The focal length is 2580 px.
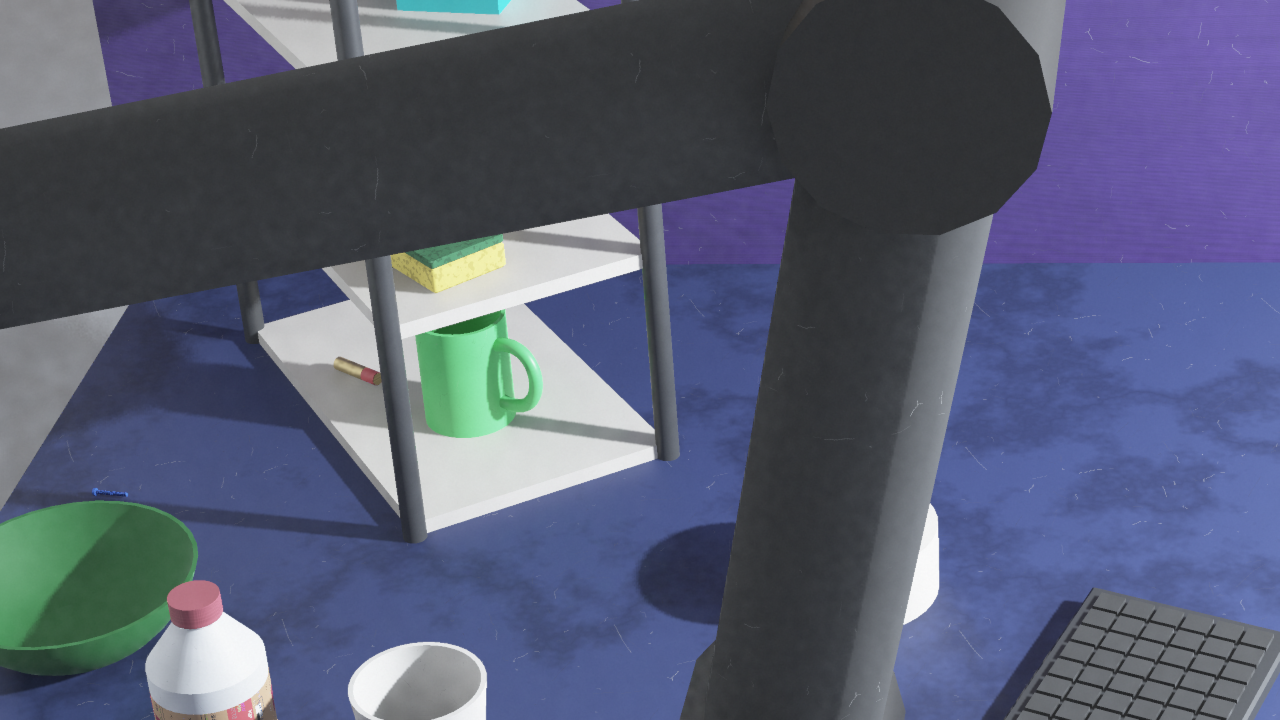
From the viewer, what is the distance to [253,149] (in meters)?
1.006

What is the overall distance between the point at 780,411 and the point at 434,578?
2.278 feet

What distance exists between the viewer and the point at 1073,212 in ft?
6.676

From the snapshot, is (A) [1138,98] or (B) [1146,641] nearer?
(B) [1146,641]

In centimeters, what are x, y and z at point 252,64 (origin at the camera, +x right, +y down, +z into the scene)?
(-31.0, -23.7, 206.2)

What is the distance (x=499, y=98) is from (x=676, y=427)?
0.850 meters

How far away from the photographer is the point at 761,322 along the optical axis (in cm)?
200.3

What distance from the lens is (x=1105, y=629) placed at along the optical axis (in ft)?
5.238

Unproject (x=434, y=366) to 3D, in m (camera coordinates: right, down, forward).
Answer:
(-0.147, 0.005, 1.838)

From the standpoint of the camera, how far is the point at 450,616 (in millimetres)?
1686

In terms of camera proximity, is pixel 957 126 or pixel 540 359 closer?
pixel 957 126

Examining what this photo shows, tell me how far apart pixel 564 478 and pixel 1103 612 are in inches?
15.87

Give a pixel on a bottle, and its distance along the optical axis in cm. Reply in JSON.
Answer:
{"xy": [207, 662], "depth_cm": 146.3}

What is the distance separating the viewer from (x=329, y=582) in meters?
1.730

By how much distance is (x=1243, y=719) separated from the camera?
1513 millimetres

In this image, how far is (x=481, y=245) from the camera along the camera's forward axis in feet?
5.695

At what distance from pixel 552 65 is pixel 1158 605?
0.768 m

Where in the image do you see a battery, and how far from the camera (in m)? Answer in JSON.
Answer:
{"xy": [357, 370], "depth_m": 1.941}
